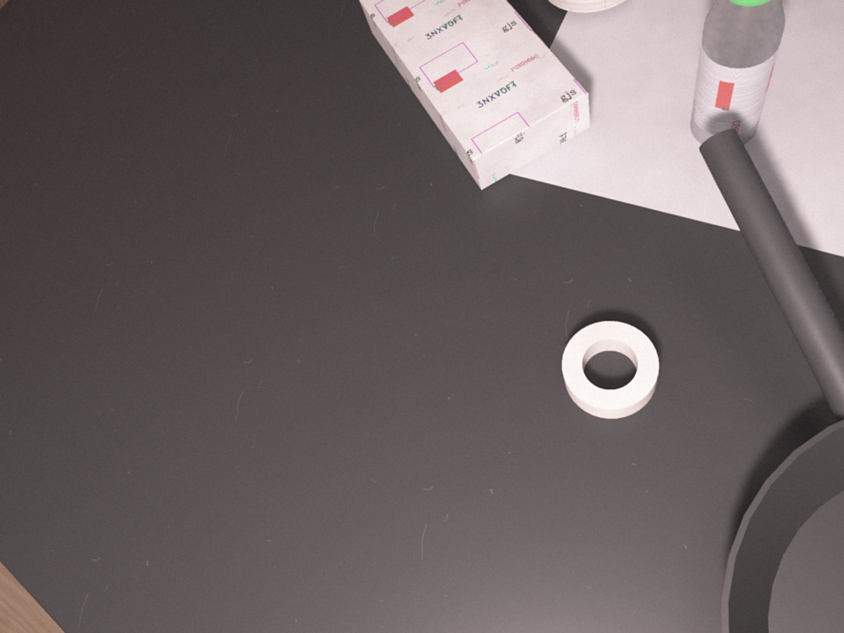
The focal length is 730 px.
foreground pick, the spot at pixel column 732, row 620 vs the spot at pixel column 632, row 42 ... The spot at pixel column 732, row 620.
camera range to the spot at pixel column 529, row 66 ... 50.8 cm.
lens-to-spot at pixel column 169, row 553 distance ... 46.7 cm.
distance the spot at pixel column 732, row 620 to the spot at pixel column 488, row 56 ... 38.8 cm.
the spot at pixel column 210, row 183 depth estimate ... 58.7 cm.
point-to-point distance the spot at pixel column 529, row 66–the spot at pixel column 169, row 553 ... 40.6 cm.
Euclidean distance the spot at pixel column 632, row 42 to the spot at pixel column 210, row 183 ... 34.5 cm.
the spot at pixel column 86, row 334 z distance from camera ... 55.5 cm.
